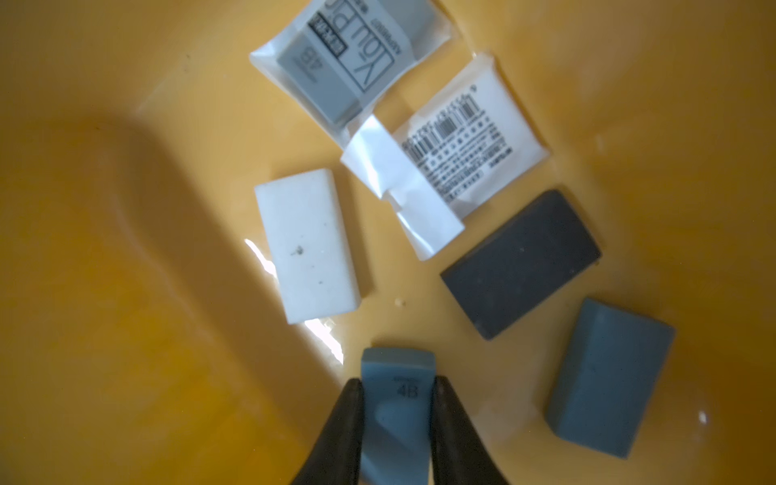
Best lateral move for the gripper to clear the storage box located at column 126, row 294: right.
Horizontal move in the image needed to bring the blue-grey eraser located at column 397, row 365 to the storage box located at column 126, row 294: left.
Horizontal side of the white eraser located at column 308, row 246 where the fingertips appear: right
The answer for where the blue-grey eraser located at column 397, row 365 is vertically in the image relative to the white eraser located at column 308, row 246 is down.
